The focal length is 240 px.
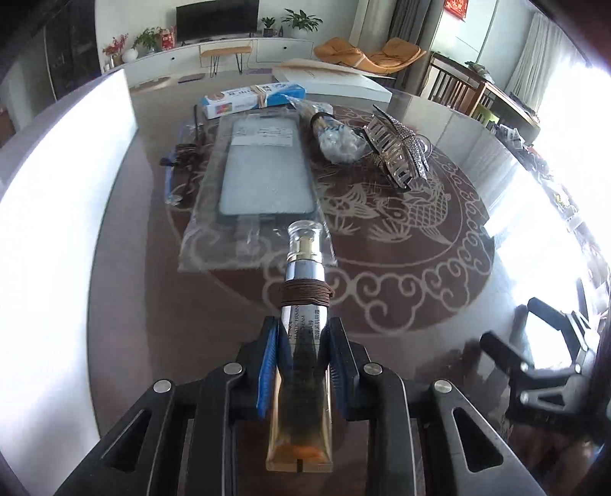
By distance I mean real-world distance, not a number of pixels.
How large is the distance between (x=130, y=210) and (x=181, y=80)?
8.594 feet

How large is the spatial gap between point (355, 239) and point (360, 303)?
53 millimetres

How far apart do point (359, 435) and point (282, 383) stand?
0.069m

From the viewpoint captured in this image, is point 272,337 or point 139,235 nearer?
point 272,337

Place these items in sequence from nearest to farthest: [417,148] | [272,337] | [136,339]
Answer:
[272,337] → [136,339] → [417,148]

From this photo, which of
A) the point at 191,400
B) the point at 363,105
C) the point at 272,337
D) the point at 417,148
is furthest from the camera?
the point at 363,105

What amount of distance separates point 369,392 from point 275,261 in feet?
0.364

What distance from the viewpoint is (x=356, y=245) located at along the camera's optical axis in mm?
177

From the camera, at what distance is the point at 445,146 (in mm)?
314

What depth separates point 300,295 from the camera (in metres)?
0.107

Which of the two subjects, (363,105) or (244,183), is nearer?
(244,183)

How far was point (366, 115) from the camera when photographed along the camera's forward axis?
0.314 metres

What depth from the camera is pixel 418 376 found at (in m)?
0.128

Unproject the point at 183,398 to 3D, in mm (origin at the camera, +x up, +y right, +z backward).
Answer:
(-48, -40, -61)

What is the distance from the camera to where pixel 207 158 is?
0.213 m

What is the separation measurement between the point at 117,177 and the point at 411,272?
314mm

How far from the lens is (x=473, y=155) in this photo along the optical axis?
13.13 inches

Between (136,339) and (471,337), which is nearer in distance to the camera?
(136,339)

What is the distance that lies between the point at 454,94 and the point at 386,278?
8.364ft

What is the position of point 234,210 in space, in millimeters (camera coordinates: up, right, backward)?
(36, -50, -167)

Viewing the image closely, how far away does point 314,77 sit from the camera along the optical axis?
33.6 cm

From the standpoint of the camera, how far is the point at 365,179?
0.221 m

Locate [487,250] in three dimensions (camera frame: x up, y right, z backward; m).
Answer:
(0.009, 0.210, -0.199)
